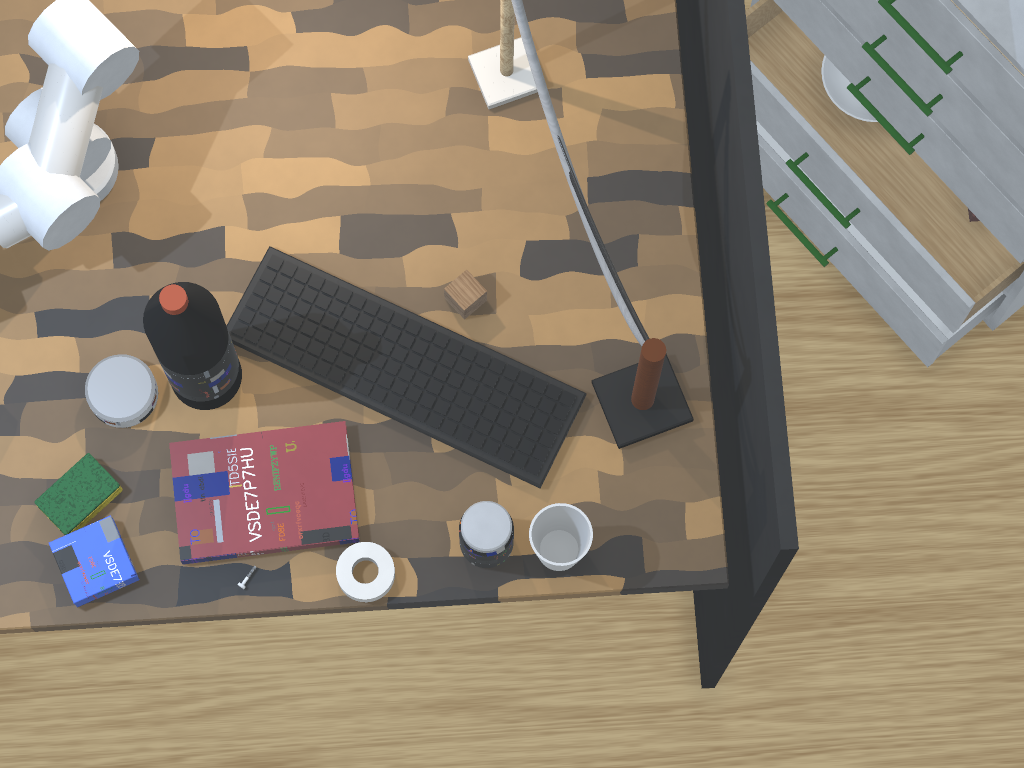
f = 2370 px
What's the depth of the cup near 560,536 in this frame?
9.3 feet
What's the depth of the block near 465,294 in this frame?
9.5 feet
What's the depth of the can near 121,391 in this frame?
9.4 feet
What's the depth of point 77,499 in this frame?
9.3 feet
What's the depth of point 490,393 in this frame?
9.4 feet
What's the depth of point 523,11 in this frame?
9.0 feet
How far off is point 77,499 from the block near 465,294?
1.7 feet
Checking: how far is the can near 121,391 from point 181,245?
0.7 feet
